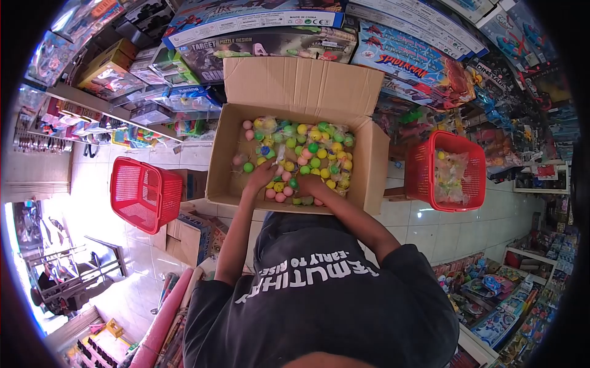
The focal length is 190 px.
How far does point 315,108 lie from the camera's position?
0.53 m

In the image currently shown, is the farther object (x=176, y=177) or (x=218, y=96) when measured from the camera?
(x=176, y=177)

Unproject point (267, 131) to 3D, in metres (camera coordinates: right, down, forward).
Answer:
(-0.100, -0.189, 0.646)

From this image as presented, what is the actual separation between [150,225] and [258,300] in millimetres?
756

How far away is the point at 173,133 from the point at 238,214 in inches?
51.32

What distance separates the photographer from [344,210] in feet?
1.54

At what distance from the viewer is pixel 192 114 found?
1.12 m

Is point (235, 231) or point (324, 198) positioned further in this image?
point (324, 198)

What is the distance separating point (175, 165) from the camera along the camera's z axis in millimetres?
1386

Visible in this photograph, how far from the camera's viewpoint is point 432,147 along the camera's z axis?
51.6 centimetres

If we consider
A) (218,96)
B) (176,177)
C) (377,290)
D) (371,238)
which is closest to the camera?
(377,290)

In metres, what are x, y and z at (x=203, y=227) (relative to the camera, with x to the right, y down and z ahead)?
(-0.588, 0.273, 1.081)

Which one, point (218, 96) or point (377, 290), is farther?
point (218, 96)

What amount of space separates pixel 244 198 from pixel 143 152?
1621mm

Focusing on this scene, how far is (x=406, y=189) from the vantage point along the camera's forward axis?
2.495 ft

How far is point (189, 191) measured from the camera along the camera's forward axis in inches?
33.02

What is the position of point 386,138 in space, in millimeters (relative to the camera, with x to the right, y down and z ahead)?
(316, -160, 592)

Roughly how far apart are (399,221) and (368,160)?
3.664 feet

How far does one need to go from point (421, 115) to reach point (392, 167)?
0.74 meters

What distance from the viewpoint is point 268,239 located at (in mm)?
471

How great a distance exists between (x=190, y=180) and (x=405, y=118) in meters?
1.13

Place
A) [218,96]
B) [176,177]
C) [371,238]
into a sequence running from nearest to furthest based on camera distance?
[371,238], [218,96], [176,177]

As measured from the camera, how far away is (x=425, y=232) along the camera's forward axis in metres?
1.41
